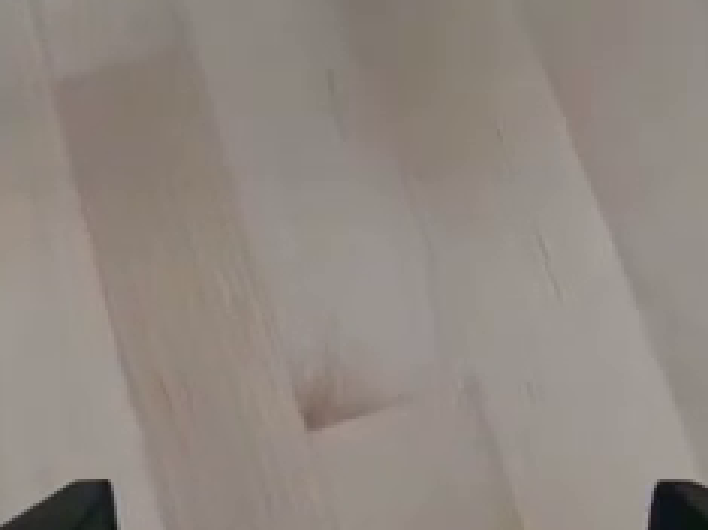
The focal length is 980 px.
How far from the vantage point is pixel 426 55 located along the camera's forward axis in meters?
0.292

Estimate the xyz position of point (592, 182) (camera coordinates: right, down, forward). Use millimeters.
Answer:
(64, -22, 274)

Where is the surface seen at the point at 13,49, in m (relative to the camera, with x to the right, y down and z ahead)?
(-0.109, -0.068, 0.315)

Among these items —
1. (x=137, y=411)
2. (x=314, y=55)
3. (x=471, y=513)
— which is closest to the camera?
(x=471, y=513)

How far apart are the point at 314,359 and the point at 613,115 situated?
0.106 meters

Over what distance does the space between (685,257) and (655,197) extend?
1.8cm

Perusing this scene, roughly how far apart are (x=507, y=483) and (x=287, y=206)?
10.0cm

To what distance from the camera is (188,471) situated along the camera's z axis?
268 mm

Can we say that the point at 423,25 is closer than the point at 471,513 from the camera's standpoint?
No

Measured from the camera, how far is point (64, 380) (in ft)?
0.922

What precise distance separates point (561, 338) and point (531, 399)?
0.018m

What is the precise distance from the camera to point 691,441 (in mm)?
251

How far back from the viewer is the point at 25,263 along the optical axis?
11.56 inches

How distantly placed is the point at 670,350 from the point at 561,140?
2.56 inches

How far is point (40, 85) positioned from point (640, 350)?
0.196 metres

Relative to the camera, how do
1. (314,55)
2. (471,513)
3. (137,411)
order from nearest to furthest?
1. (471,513)
2. (137,411)
3. (314,55)

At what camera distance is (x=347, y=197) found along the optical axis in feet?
0.931

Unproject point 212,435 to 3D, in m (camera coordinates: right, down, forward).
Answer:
(-0.040, 0.048, 0.270)

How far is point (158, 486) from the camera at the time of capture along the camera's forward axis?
26.8 cm

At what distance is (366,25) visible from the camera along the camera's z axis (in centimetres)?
29.8

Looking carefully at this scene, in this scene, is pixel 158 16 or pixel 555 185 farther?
pixel 158 16

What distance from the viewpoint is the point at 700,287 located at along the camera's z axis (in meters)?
0.262
